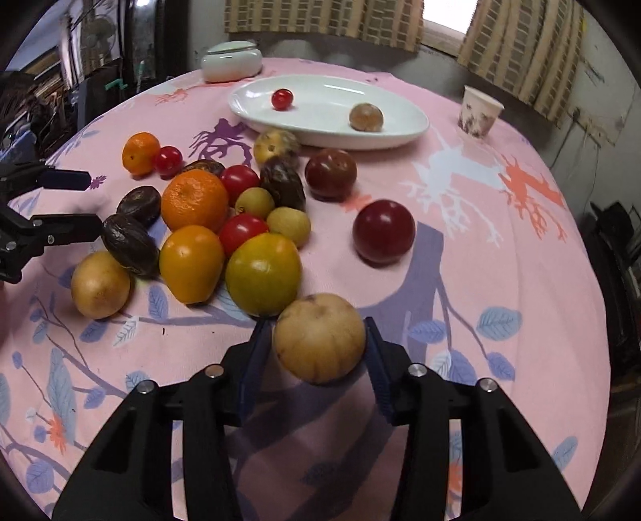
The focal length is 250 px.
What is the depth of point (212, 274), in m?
0.119
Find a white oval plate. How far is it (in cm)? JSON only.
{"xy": [401, 138], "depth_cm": 20.5}
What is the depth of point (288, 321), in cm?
10.2
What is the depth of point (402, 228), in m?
0.136
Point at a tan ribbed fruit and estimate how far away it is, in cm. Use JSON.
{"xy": [319, 338], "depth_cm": 9.4}
